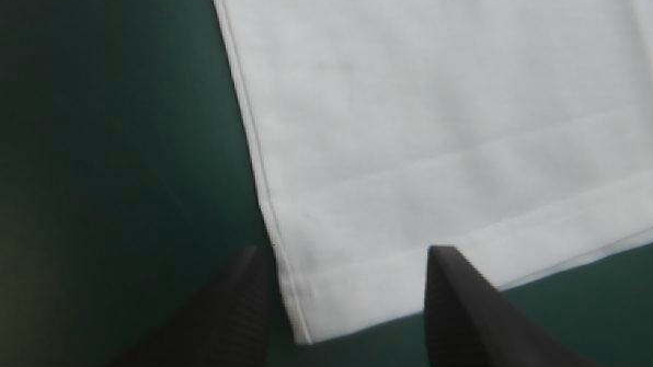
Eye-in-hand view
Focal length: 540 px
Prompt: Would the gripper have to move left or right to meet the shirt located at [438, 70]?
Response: right

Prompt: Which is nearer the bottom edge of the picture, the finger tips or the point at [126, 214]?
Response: the finger tips

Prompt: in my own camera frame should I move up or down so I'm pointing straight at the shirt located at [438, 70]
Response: up

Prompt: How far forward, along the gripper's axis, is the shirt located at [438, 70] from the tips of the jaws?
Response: 0.09 meters

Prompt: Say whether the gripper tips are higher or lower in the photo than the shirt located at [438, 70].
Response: lower

